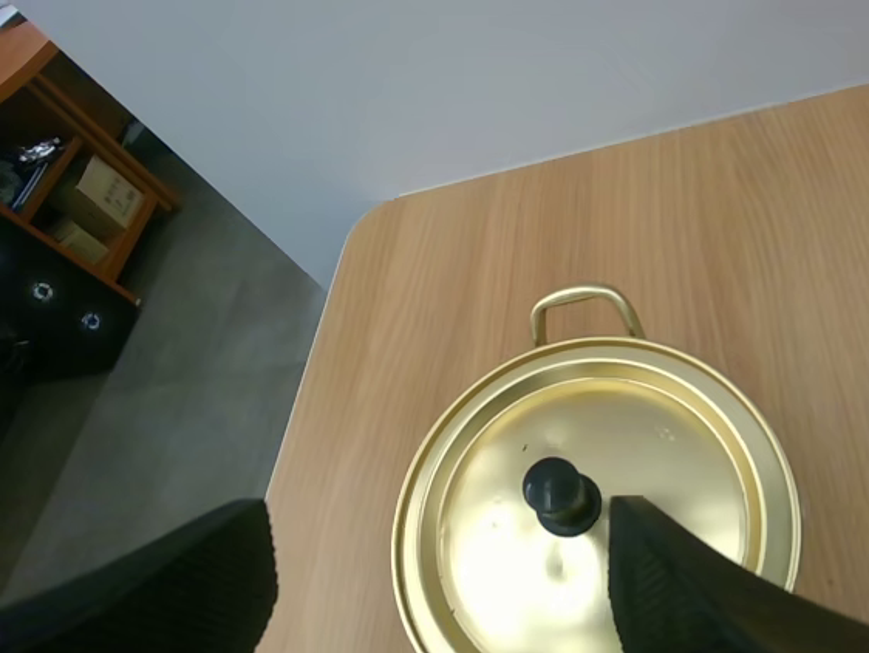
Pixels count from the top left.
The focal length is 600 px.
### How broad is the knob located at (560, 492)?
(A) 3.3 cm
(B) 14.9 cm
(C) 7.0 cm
A

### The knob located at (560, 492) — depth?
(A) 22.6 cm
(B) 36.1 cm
A

